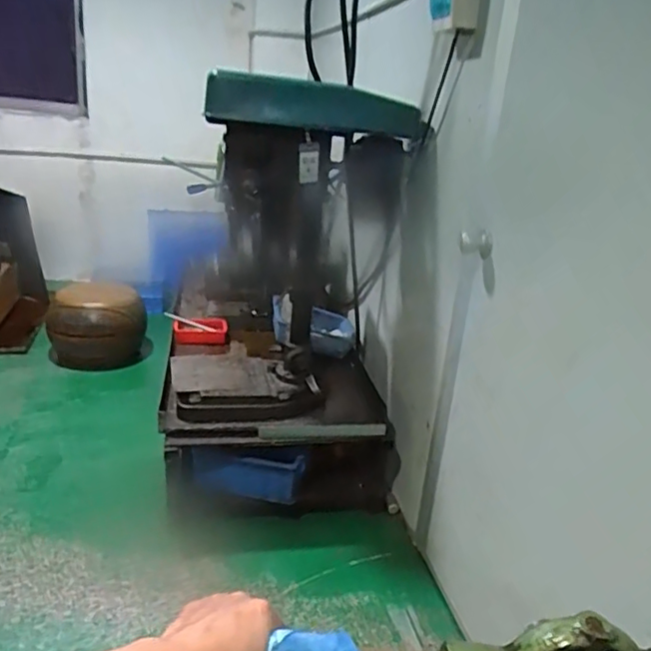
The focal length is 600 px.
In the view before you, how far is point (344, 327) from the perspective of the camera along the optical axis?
2.480m

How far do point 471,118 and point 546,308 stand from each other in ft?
1.736

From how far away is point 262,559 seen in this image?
1812 millimetres

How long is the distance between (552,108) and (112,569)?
5.603ft

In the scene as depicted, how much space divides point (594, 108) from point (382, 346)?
42.82 inches

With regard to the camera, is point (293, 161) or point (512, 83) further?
point (293, 161)

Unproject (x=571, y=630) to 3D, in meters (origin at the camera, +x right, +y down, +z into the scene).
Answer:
(0.178, 0.221, 0.431)

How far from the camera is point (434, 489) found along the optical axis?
1791 millimetres

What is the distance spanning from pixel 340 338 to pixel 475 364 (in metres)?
0.810

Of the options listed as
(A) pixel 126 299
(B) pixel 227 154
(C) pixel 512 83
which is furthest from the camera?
(A) pixel 126 299

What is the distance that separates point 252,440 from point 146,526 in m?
0.552

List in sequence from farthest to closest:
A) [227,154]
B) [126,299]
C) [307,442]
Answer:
1. [126,299]
2. [307,442]
3. [227,154]

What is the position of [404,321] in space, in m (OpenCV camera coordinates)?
(0.269, -0.015, 2.021)

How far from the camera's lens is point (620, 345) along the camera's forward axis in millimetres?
1623

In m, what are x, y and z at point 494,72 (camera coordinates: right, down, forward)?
(0.393, -0.588, 1.384)

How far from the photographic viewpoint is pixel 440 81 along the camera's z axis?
1.571 meters

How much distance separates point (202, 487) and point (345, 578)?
0.534m

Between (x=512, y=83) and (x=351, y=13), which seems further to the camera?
(x=351, y=13)

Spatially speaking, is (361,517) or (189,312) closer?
(361,517)

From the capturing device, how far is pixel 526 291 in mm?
1598

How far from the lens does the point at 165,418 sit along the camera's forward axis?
5.943 ft

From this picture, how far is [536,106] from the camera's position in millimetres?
1432

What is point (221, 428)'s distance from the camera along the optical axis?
182.0cm
